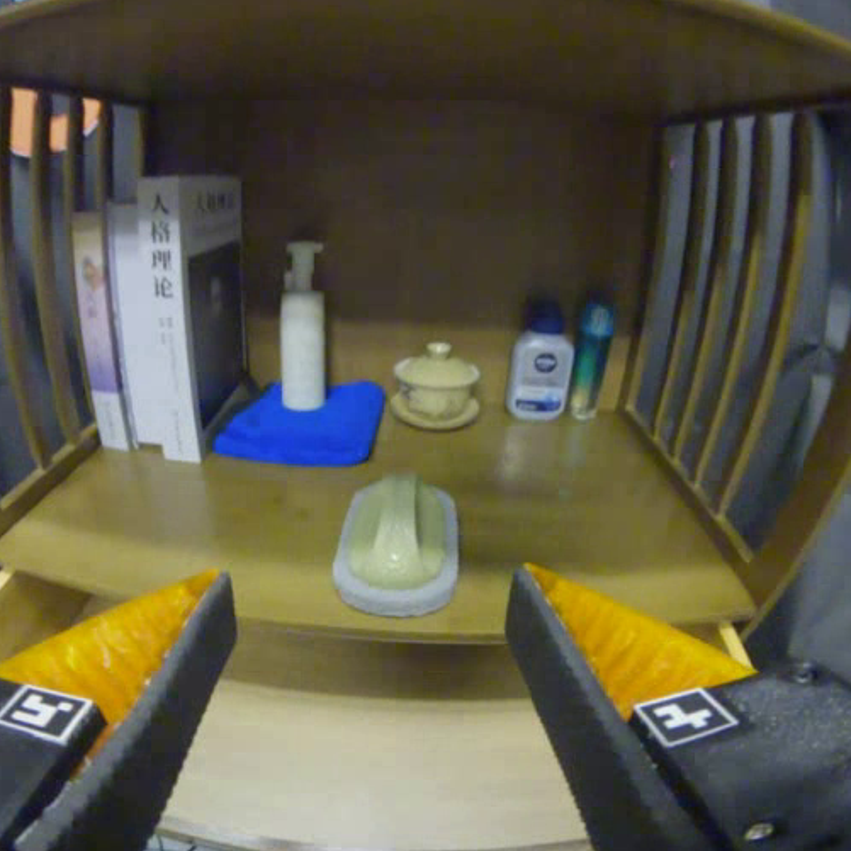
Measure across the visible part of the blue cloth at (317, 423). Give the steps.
True size ≈ 14.3 cm
Edge pixels: (228, 423), (379, 423)
Size in pixels = 379 - 228 = 151 px
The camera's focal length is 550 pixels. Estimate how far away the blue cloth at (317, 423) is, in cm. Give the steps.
Depth = focal length * true size / size in pixels = 550 * 14.3 / 151 = 52.1 cm
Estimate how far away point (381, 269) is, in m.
0.552
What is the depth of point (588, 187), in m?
0.498
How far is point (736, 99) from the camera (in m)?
0.288
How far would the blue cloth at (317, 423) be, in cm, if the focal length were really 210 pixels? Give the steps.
Depth = focal length * true size / size in pixels = 210 * 14.3 / 151 = 19.9 cm
